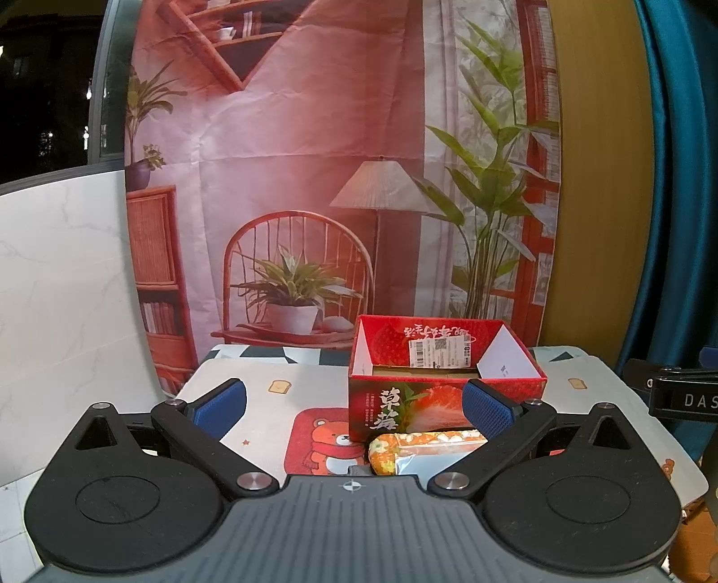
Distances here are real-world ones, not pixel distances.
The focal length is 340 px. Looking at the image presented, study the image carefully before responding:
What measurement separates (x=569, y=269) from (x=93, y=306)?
1483 mm

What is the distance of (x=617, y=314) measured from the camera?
0.695 metres

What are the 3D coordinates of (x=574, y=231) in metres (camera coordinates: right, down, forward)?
(0.579, -0.185, 0.723)

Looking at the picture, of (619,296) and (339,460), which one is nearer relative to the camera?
(339,460)

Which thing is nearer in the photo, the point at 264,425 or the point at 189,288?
the point at 264,425

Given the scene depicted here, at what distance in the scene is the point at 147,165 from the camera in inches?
27.97

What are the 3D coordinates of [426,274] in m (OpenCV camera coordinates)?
(0.180, -0.070, 0.823)

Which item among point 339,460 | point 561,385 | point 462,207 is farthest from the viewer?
point 462,207

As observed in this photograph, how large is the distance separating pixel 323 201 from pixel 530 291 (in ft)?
1.938

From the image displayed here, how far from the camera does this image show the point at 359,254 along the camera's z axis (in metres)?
0.808

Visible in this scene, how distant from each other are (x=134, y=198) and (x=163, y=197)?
0.108 m

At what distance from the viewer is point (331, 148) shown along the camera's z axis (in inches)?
28.11

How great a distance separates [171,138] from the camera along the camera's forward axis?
68.7 centimetres

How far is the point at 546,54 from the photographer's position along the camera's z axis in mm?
578

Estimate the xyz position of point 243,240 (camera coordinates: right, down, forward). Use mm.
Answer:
(-283, -155, 793)

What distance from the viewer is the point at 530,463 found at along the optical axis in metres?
0.061

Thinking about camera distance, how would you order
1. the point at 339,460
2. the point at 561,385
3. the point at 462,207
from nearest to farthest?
1. the point at 339,460
2. the point at 561,385
3. the point at 462,207

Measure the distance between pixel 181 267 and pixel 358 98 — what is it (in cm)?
63.1

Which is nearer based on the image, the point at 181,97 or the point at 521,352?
the point at 521,352

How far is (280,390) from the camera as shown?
60.8 centimetres

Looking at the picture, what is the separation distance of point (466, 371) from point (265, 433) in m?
0.418

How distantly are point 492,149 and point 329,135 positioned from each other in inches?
15.68

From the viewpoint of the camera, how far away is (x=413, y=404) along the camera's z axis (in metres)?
0.453
